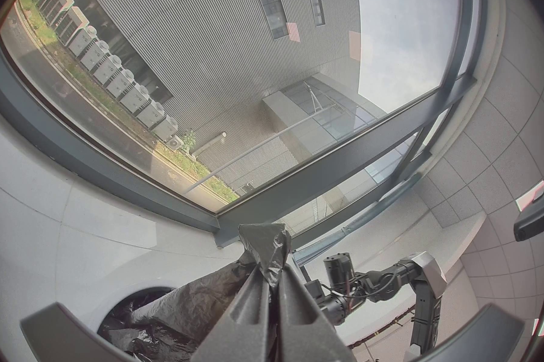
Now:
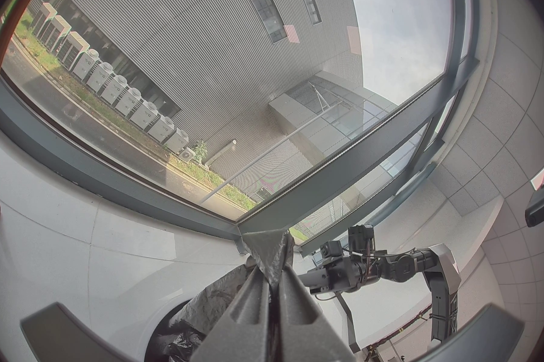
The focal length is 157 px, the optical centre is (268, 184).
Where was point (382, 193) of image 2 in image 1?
[366, 198]
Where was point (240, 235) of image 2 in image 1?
[219, 227]
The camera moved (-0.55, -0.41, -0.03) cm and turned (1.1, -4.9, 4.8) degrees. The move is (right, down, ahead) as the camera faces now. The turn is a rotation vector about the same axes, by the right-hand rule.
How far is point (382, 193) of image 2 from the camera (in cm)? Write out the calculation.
Same point in image 1: (366, 198)
Lens distortion: too large to triangulate
Depth ≈ 188.2 cm
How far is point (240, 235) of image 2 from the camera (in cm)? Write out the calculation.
Same point in image 1: (219, 227)
Lens distortion: small
Without the rotation = (219, 227) rotated by (-1.1, 4.9, -4.8) degrees = (237, 233)
Disparity in x = 237 − 240 = -3 px, too small to triangulate
Depth ≈ 83.1 cm
